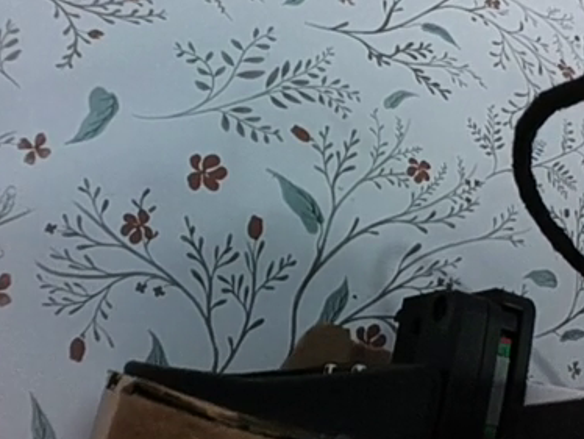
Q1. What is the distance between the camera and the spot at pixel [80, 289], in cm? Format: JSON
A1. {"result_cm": 17.8}

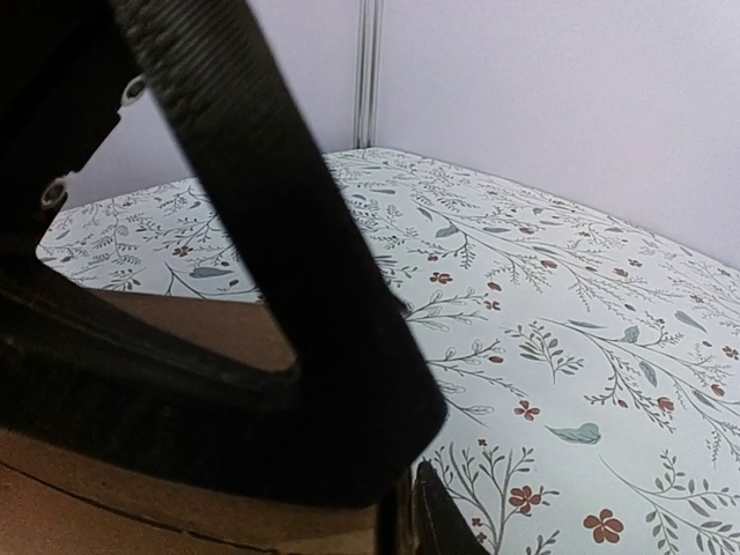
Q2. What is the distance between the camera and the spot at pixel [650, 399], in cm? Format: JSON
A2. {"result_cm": 17.2}

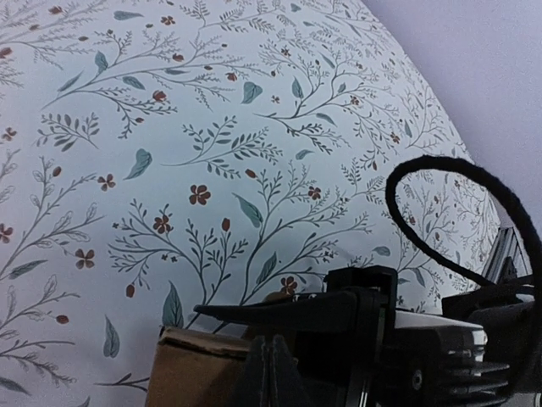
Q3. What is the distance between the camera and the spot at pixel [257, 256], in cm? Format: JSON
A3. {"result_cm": 21.1}

